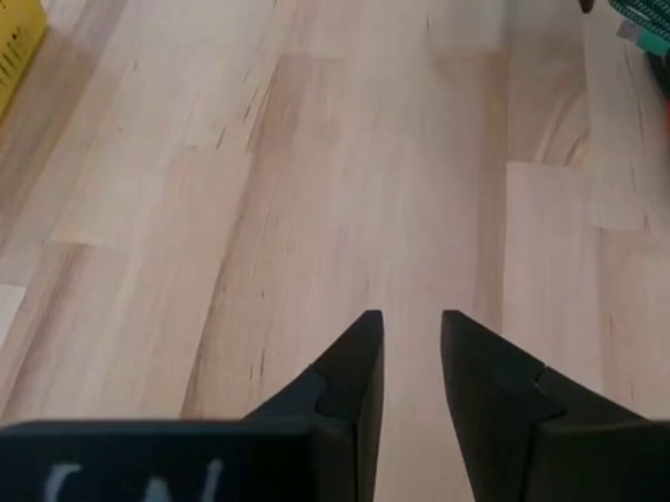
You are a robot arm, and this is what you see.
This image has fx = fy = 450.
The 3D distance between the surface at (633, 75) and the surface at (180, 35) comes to 282 mm.
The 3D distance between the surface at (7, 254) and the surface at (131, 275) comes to 66 mm.
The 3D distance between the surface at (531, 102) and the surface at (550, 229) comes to 83 mm.
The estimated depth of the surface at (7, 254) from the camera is 240 mm.
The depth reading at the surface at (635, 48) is 270 mm.
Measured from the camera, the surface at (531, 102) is 258 mm away.
